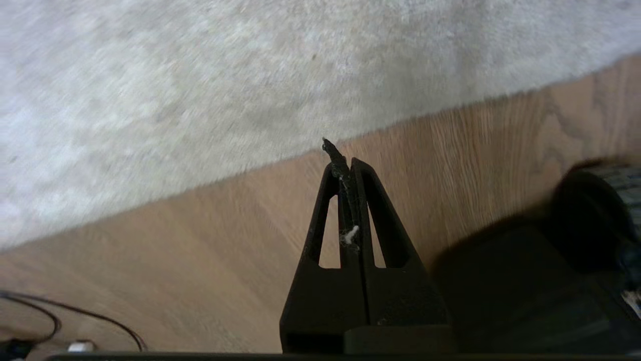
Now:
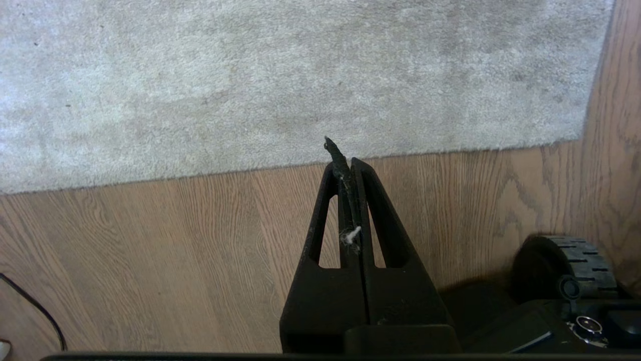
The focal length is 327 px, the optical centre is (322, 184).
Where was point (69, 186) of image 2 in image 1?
[65, 227]
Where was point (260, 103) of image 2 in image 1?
[224, 104]
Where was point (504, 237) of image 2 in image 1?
[542, 174]
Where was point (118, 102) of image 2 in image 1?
[64, 142]
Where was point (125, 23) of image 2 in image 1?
[18, 52]
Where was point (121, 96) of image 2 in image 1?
[65, 135]
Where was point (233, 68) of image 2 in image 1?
[175, 73]
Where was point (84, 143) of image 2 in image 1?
[54, 189]
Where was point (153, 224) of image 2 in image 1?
[163, 239]
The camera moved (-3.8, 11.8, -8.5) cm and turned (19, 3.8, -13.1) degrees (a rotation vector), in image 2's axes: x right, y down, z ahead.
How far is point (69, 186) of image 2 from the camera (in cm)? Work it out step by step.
Same point in image 1: (65, 227)
Lens distortion: small
With the camera's turn undone = (65, 227) rotated by (-19, -3.8, 13.1) degrees = (-10, 278)
Shift in y = 278 − 186 = 92 px
Pixels from centre = 278 − 184 = 94 px
Depth = (focal length × move down − pixels from centre × move ahead) ÷ shift = (327 × 11.8 − 94 × (-8.5)) ÷ 92 = (3858.6 − (-799)) ÷ 92 = 4657.6 ÷ 92 = 50.6 cm
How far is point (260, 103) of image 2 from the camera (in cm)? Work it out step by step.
Same point in image 1: (224, 104)
Lens distortion: small
With the camera's turn undone = (224, 104) rotated by (-19, -3.8, 13.1) degrees = (212, 190)
Shift in y = 190 − 103 = 87 px
Pixels from centre = 190 − 184 = 6 px
Depth = (focal length × move down − pixels from centre × move ahead) ÷ shift = (327 × 11.8 − 6 × (-8.5)) ÷ 87 = (3858.6 − (-51)) ÷ 87 = 3909.6 ÷ 87 = 44.9 cm
